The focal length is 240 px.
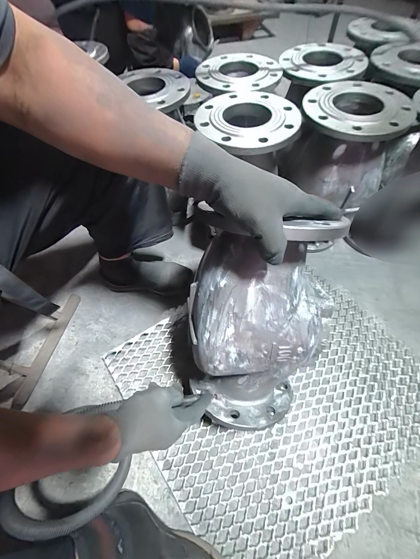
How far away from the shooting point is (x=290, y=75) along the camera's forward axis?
586 mm

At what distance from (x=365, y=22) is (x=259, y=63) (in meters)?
0.335

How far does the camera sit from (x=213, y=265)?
13.52 inches

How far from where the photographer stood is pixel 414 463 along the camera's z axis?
48.0 cm

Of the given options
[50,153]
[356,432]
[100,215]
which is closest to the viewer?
[50,153]

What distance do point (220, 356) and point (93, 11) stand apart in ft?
4.096

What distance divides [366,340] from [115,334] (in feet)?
2.160

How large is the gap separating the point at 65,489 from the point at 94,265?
0.565 m

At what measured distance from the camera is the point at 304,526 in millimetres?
442

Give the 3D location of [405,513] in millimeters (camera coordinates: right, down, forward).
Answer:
(370, 445, 450)

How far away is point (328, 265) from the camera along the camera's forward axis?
2.389ft

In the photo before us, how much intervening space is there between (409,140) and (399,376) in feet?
1.818

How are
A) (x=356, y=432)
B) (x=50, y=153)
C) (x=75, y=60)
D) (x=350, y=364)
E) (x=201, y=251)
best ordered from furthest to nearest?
(x=201, y=251), (x=350, y=364), (x=356, y=432), (x=50, y=153), (x=75, y=60)

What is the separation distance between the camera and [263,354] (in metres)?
0.349

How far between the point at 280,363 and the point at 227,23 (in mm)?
2416

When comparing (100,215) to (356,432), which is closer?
(100,215)

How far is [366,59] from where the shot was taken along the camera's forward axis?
0.586 m

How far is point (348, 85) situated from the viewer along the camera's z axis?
540mm

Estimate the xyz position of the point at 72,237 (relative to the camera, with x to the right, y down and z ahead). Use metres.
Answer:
(-0.472, -0.143, 0.811)

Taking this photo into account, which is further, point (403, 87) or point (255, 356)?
point (403, 87)

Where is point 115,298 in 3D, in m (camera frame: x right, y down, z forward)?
(-0.281, 0.055, 0.701)

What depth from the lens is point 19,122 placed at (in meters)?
0.250

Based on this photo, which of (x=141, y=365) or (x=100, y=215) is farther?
(x=141, y=365)
